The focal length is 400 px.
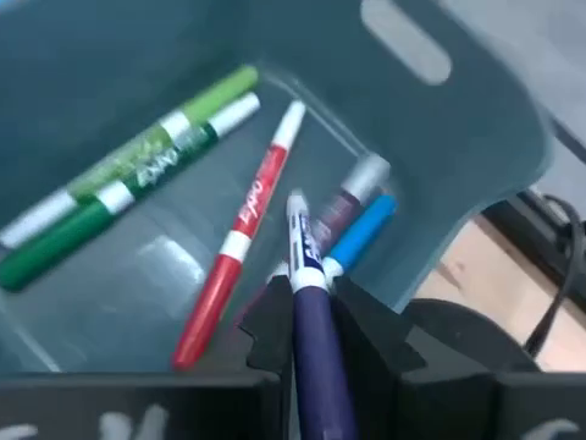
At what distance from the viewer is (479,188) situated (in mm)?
160

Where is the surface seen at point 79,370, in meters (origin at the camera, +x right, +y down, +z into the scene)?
(-0.078, 0.055, 0.141)

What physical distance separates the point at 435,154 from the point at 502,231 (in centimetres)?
8.2

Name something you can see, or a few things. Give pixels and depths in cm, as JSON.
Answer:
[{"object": "bin", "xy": [468, 135], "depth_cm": 16.0}, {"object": "dark blue marker", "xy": [302, 264], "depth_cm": 10.7}]

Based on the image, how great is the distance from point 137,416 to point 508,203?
222 millimetres

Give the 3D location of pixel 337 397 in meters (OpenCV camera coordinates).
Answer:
(0.008, 0.032, 0.071)

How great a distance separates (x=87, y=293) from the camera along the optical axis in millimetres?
149

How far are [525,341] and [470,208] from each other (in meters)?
0.10

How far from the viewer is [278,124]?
199mm

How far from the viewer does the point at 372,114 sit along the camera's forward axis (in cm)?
19.1

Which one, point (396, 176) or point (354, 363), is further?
point (396, 176)

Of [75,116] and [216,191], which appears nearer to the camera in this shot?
[75,116]

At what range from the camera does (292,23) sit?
18.4 cm

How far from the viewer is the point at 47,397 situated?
3.5 centimetres

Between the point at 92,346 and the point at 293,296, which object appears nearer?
the point at 293,296

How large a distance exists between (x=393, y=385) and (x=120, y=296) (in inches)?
4.85

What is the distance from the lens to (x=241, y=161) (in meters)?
0.19

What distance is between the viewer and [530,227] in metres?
0.21
